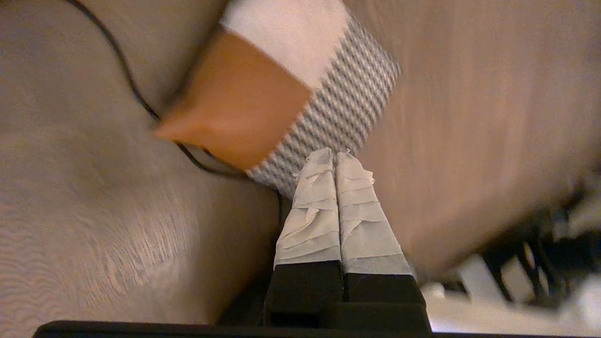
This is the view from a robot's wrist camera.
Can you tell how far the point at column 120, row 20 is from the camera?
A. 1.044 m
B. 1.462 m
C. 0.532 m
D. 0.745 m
C. 0.532 m
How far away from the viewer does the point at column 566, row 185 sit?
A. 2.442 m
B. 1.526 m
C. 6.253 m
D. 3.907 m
B. 1.526 m
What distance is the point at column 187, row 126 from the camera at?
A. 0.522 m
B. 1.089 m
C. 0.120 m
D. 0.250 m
A. 0.522 m
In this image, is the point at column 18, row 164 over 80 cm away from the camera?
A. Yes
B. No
B. No
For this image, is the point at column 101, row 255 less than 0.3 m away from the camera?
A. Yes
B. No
B. No
